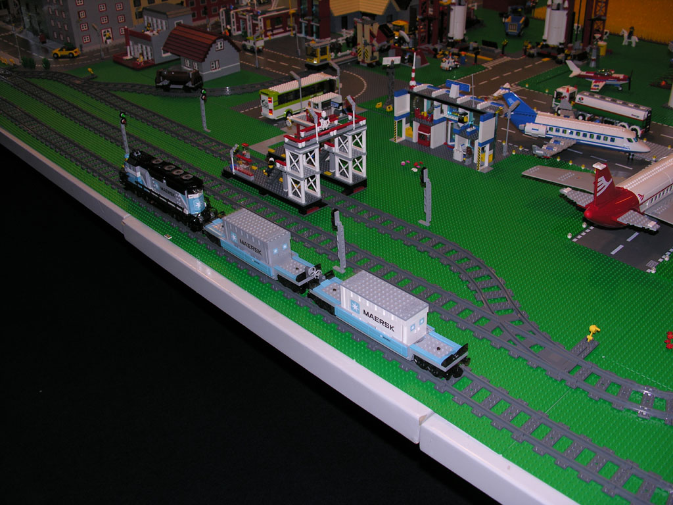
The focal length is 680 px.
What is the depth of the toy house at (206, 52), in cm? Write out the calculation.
Endpoints: (169, 32), (240, 70)
Actual size ≈ 26.2 cm
Size in pixels = √((240 − 169)² + (70 − 32)²) = 81 px
Depth = focal length × actual size ÷ size in pixels = 680 × 26.2 ÷ 81 = 220.0 cm
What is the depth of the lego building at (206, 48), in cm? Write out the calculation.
Endpoints: (169, 33), (239, 71)
Actual size ≈ 26.2 cm
Size in pixels = √((239 − 169)² + (71 − 33)²) = 80 px
Depth = focal length × actual size ÷ size in pixels = 680 × 26.2 ÷ 80 = 222.7 cm
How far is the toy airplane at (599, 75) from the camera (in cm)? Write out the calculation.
Endpoints: (570, 73), (630, 87)
Actual size ≈ 17.9 cm
Size in pixels = √((630 − 570)² + (87 − 73)²) = 62 px
Depth = focal length × actual size ÷ size in pixels = 680 × 17.9 ÷ 62 = 196.3 cm
